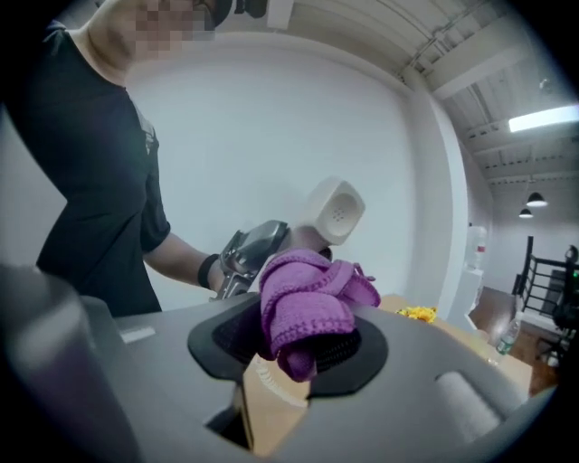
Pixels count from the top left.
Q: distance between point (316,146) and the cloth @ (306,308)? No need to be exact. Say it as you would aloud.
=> Seven hundred eighty-seven millimetres
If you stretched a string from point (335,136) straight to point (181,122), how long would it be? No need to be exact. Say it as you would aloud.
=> Eight hundred ninety-one millimetres
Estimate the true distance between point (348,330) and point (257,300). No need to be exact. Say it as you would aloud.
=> Sixty-three millimetres
